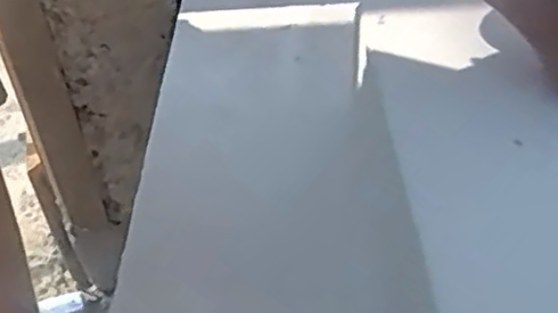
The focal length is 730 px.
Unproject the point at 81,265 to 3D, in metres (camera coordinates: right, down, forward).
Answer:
(-0.250, 0.138, 0.918)

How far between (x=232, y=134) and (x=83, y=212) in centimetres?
38.5

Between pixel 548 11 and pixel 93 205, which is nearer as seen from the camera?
pixel 548 11

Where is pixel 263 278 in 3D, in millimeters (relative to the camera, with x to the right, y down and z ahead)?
(-9, 71, 430)

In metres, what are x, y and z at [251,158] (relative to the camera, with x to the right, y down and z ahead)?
(-0.020, 0.002, 0.511)

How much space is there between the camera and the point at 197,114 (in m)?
0.55

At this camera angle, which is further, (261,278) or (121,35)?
(121,35)

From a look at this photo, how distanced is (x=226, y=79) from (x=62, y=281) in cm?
53.0

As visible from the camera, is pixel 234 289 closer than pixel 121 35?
Yes

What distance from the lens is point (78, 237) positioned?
0.88 meters

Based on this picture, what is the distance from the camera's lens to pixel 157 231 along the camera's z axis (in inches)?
18.72

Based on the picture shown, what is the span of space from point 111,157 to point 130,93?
8.8cm

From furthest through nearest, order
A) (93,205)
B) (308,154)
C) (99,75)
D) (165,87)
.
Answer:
(93,205) > (99,75) > (165,87) > (308,154)

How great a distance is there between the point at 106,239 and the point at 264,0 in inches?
15.00

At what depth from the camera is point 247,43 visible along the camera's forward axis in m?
0.63

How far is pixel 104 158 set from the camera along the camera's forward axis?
31.64 inches

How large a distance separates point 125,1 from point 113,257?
14.32 inches

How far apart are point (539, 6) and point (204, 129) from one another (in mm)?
262

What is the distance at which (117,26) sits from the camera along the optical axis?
700mm

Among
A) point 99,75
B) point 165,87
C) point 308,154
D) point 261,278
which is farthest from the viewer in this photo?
point 99,75

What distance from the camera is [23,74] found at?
704 mm

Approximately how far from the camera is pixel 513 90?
415 millimetres

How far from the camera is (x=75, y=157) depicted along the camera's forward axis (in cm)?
79.2
